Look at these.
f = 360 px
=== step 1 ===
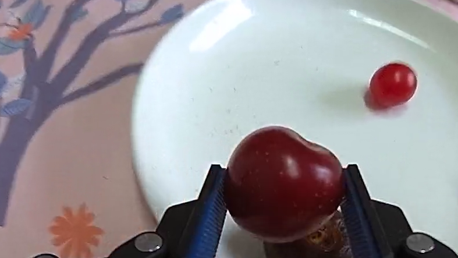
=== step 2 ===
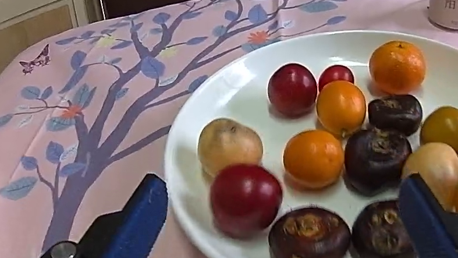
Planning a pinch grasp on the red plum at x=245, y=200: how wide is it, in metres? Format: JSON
{"estimate_m": 0.039}
